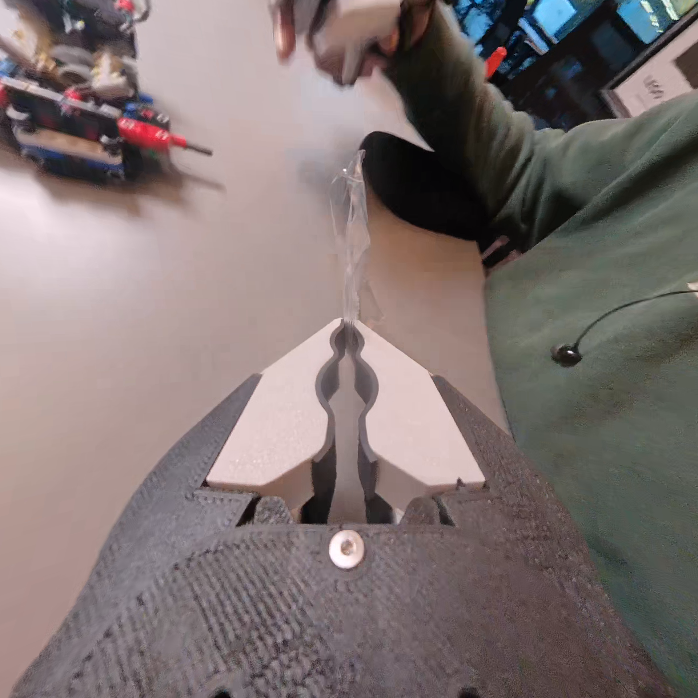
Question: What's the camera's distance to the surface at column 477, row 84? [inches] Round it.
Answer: 12

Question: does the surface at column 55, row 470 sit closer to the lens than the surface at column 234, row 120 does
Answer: Yes

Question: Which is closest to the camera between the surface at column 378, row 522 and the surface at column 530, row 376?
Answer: surface at column 378, row 522

